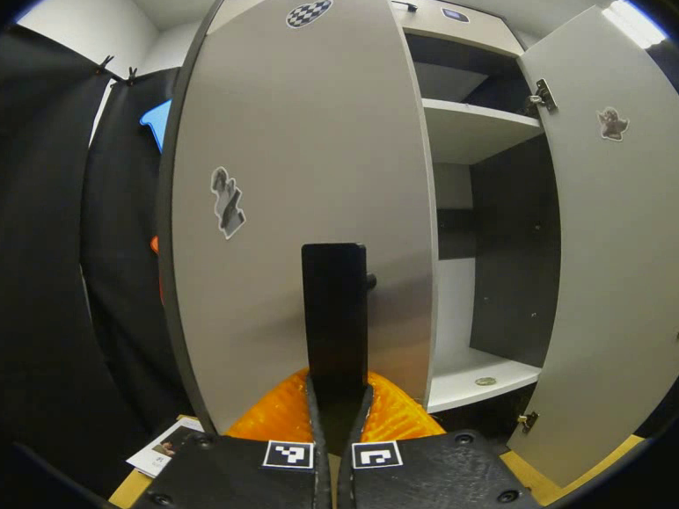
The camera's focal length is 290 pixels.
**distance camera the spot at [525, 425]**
Approximately 24.4 cm.

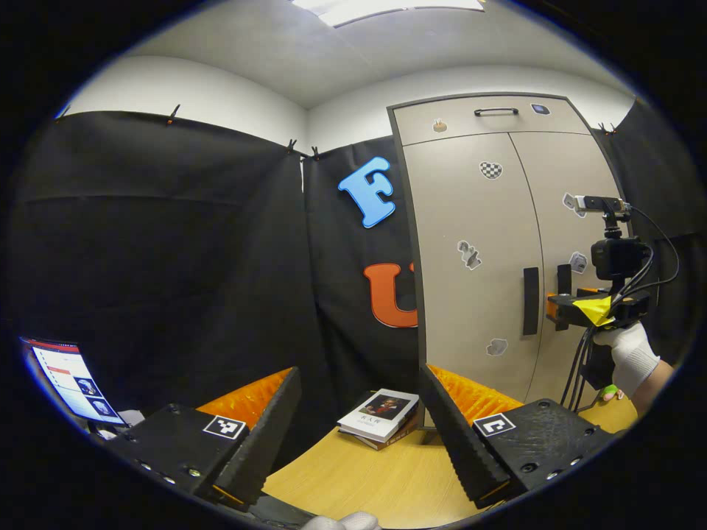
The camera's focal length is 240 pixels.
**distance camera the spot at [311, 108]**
Approximately 158.0 cm.

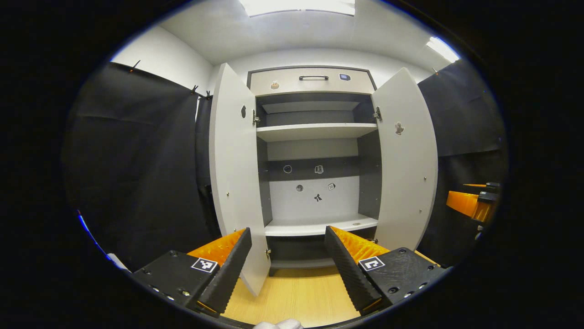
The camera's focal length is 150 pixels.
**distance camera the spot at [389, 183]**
Approximately 37.6 cm.

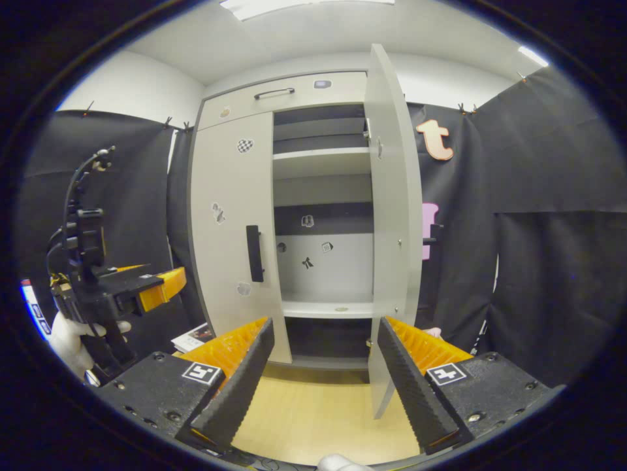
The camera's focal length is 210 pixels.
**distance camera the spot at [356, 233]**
Approximately 81.1 cm.

